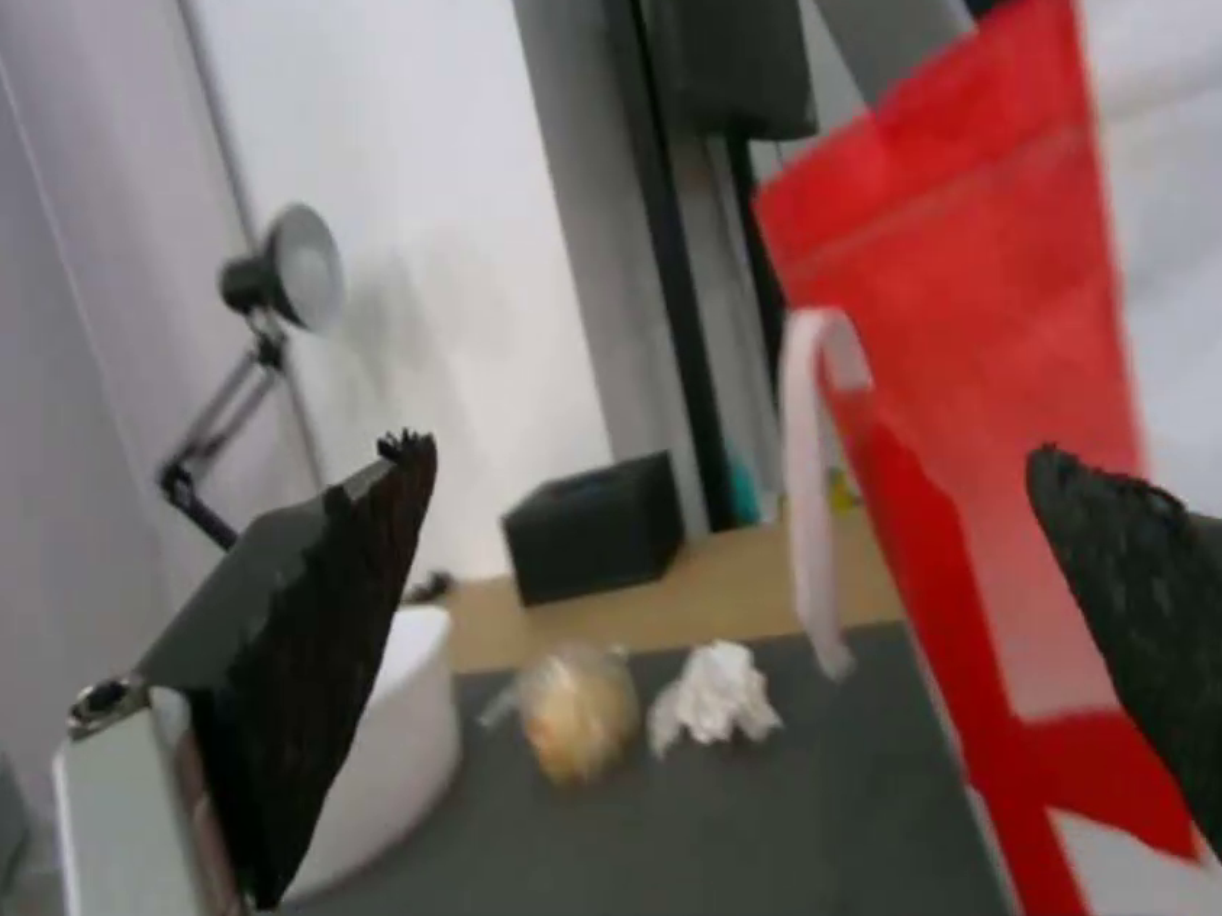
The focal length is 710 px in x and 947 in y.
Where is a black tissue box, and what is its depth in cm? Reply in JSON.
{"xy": [596, 531], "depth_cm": 86.9}
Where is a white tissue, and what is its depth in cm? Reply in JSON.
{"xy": [718, 697], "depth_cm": 53.7}
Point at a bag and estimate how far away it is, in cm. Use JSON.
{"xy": [1085, 241], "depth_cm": 16.1}
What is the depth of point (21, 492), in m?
1.083
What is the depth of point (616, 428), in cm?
100.6
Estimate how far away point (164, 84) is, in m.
1.061
